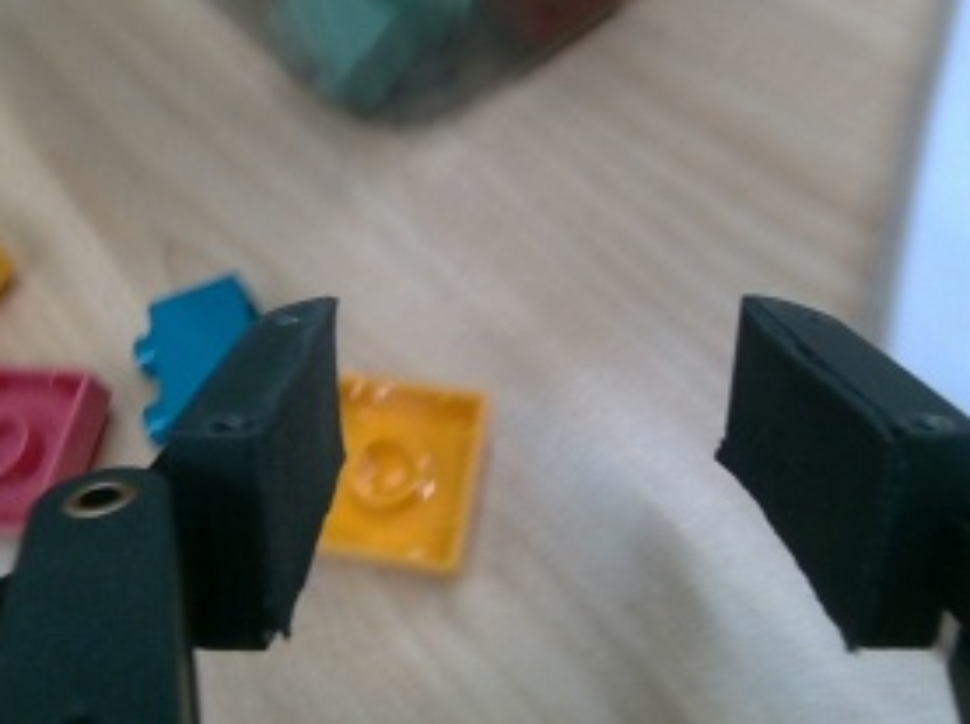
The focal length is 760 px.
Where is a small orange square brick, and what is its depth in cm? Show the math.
Pixel: (407, 466)
Endpoints: (391, 564), (417, 381)
Apparent size = √((417 - 391)² + (564 - 381)²) = 185 px
Real size ≈ 3.3 cm
Depth = focal length · real size / apparent size = 760 · 3.3 / 185 = 13.6 cm
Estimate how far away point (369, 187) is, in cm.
18.2
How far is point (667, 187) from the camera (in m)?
0.17
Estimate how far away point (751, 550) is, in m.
0.13
